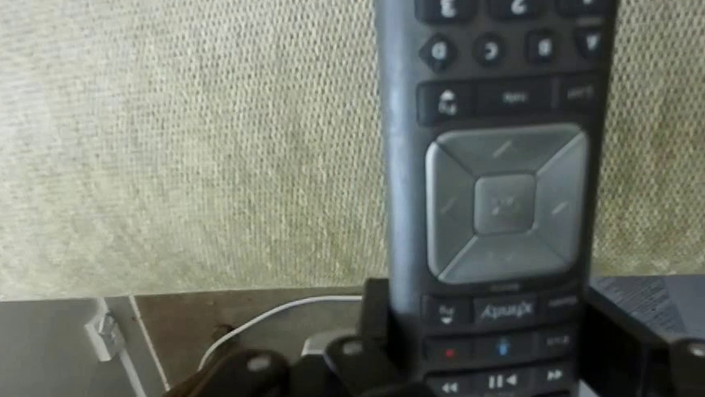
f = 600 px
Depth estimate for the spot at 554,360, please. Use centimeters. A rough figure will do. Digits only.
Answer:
14
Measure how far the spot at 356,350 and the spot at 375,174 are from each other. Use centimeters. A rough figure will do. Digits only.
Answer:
18
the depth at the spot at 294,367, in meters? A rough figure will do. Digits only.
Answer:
0.12
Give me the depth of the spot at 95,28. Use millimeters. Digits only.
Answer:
308
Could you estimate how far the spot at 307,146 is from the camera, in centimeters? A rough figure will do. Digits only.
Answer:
29
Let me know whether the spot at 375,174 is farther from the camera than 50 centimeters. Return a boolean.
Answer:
False
